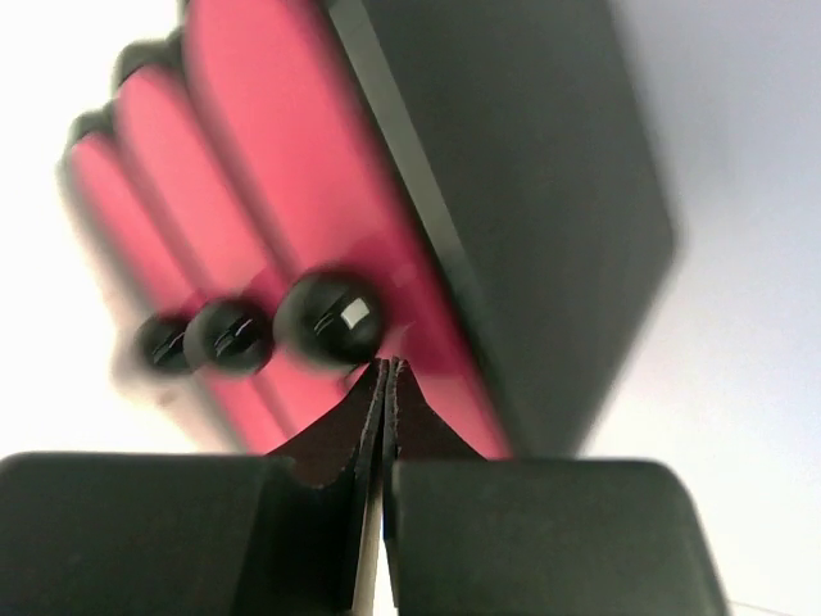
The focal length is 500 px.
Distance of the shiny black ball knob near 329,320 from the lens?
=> 0.132 meters
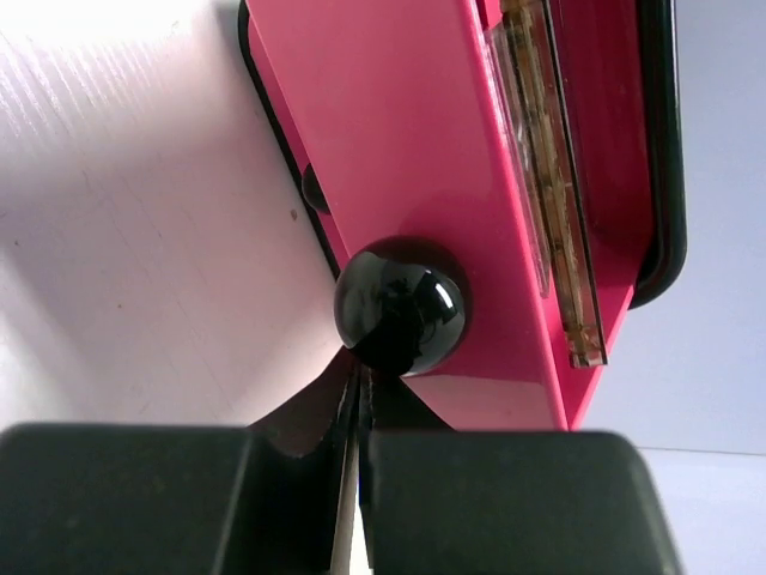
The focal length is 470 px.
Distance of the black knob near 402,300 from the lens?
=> 0.094 meters
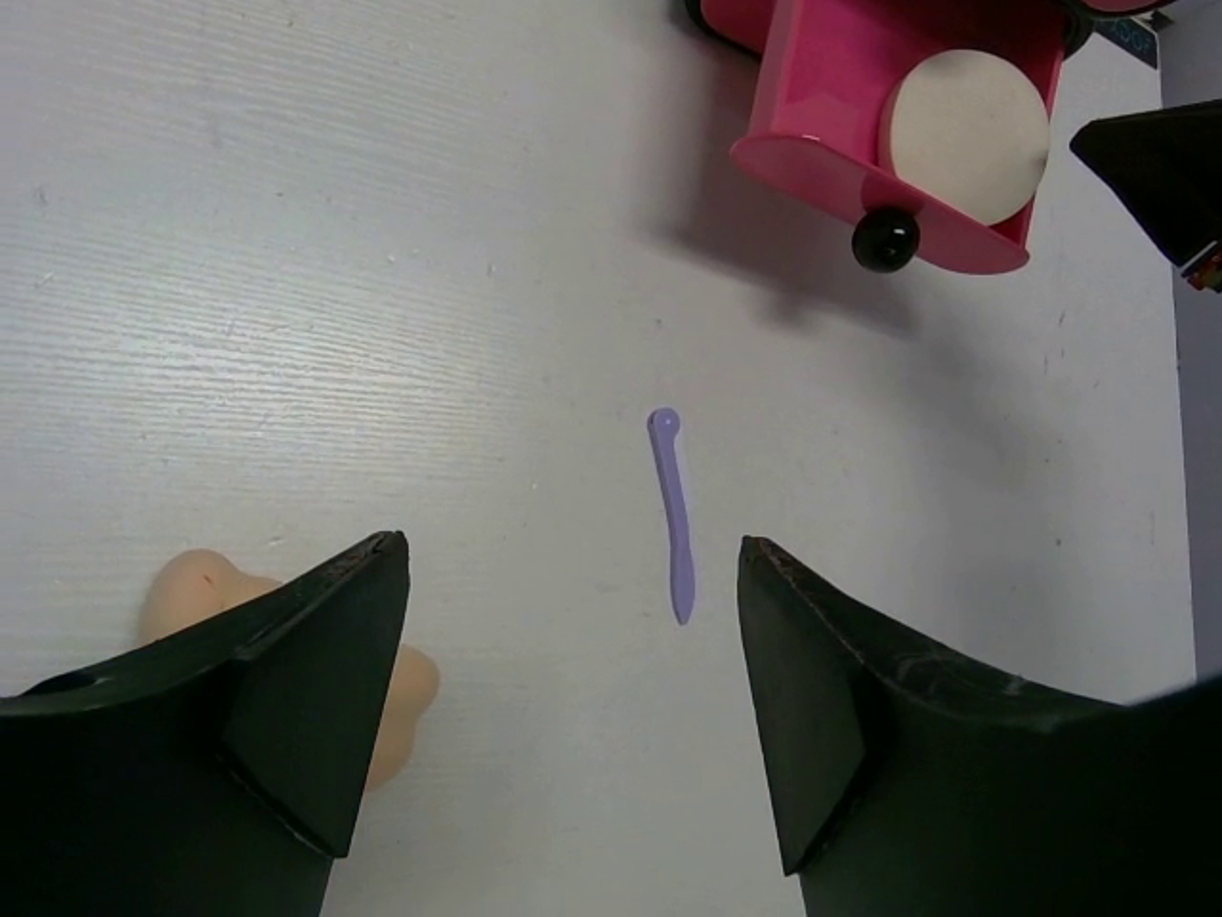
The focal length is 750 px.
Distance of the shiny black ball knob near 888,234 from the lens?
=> 0.348 meters
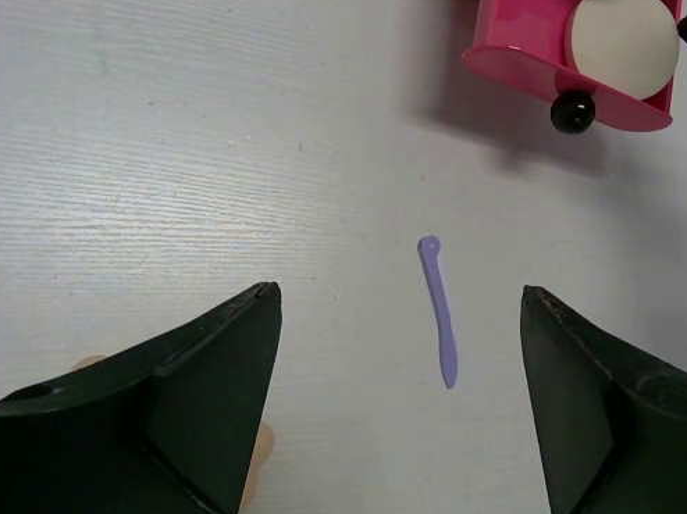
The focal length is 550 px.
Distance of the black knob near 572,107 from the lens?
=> 0.372 meters
